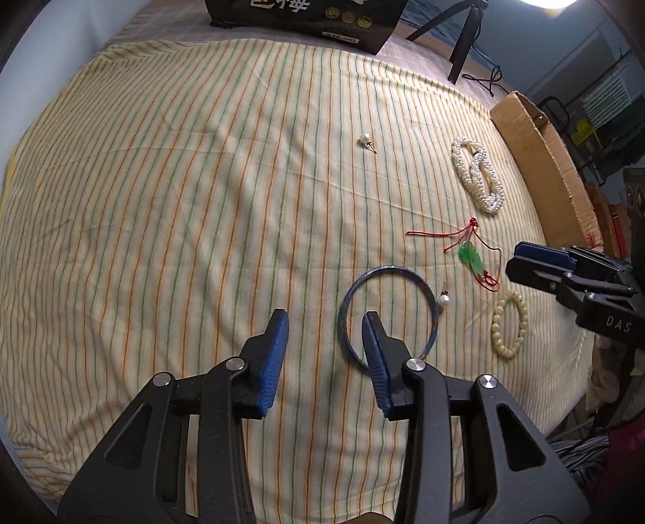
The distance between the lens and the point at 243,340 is 12.1 cm.
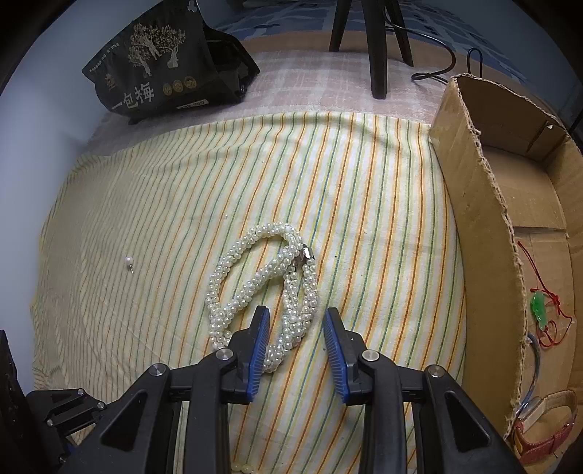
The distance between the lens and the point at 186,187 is 16.7 cm.
